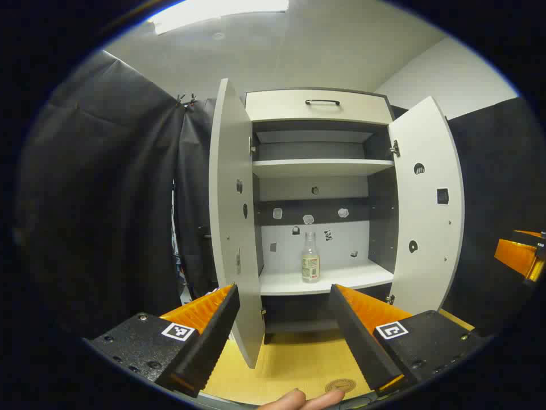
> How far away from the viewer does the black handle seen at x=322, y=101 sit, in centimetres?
roughly 48.6 cm
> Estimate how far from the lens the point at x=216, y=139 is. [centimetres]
roughly 25.3 cm
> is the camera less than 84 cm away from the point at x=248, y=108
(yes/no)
yes
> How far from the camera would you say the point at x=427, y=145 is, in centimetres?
roughly 30.9 cm
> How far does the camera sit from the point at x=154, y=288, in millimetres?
roughly 622 mm
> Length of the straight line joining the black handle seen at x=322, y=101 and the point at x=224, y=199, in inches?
roughly 19.1 in
